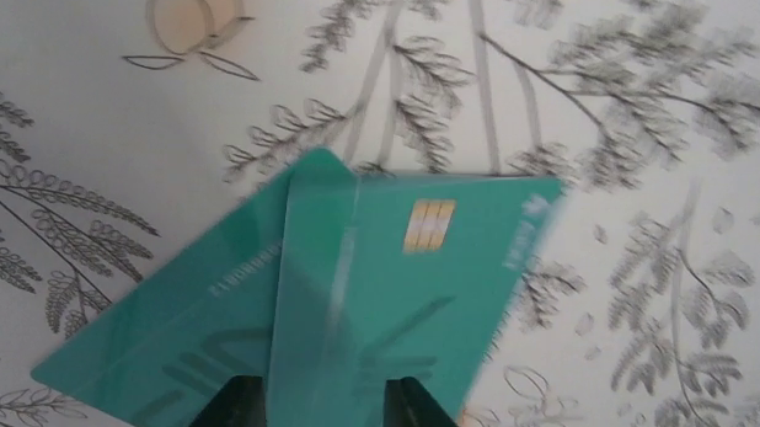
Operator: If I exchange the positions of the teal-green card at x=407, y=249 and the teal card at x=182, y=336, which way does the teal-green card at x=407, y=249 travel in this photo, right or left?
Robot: left
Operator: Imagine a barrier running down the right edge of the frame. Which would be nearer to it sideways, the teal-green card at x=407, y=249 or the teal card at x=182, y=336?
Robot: the teal-green card
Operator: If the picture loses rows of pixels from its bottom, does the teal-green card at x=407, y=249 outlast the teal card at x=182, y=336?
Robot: yes
